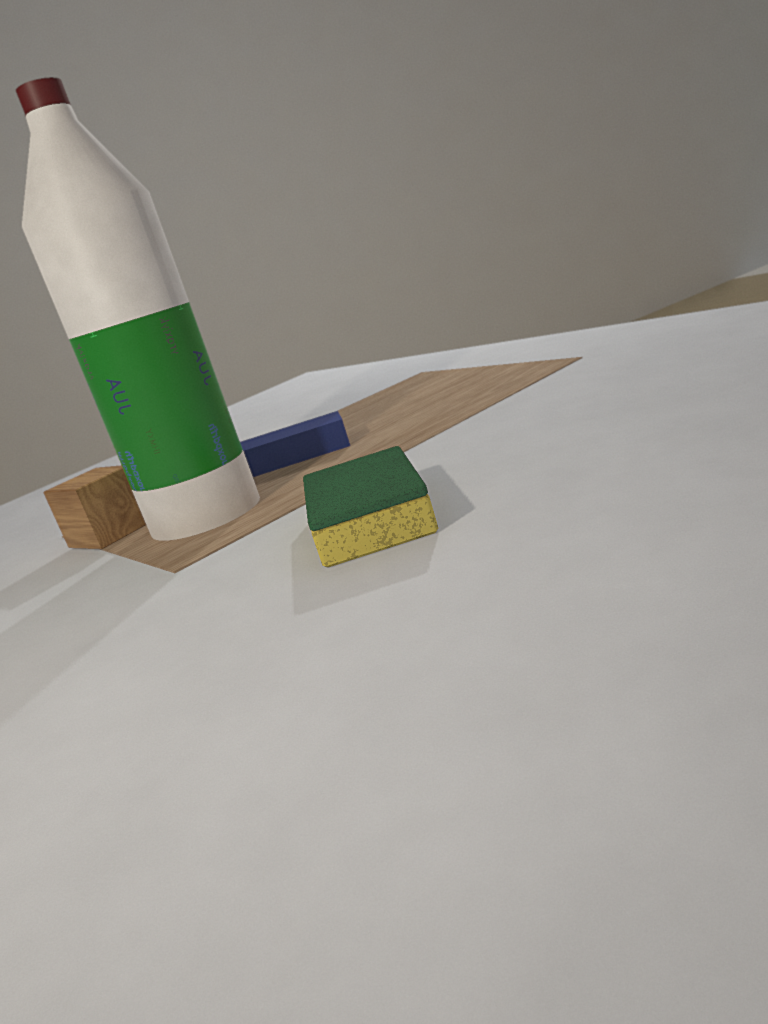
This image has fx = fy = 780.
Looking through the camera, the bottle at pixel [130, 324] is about 519 millimetres away.
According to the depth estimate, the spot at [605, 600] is 316 millimetres from the camera.
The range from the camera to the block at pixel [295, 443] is 677 millimetres.
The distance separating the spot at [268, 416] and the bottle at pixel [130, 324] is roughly 441 millimetres.
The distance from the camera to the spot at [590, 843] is 203 millimetres.
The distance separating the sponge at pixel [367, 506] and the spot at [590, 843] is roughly 249 millimetres.
